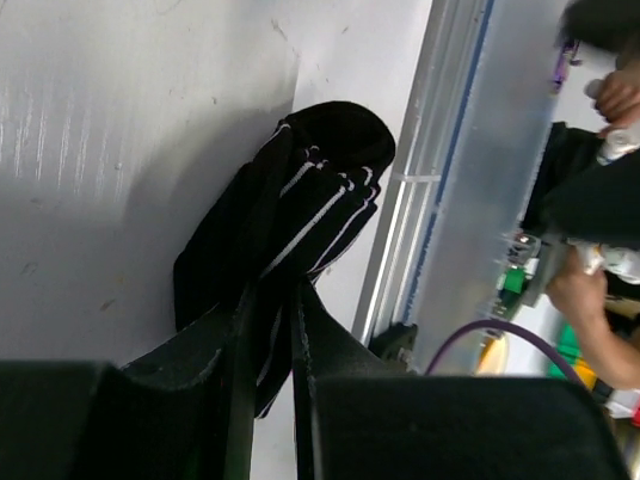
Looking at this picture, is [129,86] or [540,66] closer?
[129,86]

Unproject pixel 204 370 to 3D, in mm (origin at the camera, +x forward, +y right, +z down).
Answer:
(72, -18, 20)

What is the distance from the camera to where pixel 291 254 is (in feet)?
0.432

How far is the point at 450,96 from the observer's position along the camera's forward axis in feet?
0.944

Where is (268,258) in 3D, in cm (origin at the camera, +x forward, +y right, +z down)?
(13.1, -1.5, 0.5)

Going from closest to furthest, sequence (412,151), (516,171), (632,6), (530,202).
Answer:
1. (632,6)
2. (412,151)
3. (516,171)
4. (530,202)

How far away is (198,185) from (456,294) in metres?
0.394

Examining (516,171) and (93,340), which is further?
(516,171)

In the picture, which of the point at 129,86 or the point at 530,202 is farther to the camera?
the point at 530,202

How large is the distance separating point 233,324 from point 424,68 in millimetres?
195

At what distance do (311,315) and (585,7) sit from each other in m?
0.078

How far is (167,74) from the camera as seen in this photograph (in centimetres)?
11.1

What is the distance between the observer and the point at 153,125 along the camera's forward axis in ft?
0.369

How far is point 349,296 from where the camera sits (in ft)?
0.828

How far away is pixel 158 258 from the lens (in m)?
0.127

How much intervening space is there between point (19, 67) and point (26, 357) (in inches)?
2.47

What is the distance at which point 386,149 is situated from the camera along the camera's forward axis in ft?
0.481

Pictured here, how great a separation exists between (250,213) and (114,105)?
0.144 feet

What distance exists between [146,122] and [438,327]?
0.396m

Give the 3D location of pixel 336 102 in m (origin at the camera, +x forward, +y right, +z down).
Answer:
(0.150, 0.005, -0.045)

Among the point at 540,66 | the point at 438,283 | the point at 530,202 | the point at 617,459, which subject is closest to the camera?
the point at 617,459

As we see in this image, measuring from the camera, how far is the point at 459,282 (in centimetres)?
47.2

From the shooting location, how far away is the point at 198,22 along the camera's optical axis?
11.4 cm
